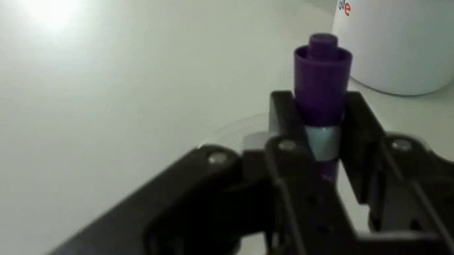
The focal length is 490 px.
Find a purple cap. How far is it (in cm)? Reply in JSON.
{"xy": [320, 58], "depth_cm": 15.6}
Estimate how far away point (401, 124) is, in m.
0.31
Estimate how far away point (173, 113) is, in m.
0.31
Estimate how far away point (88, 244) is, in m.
0.09
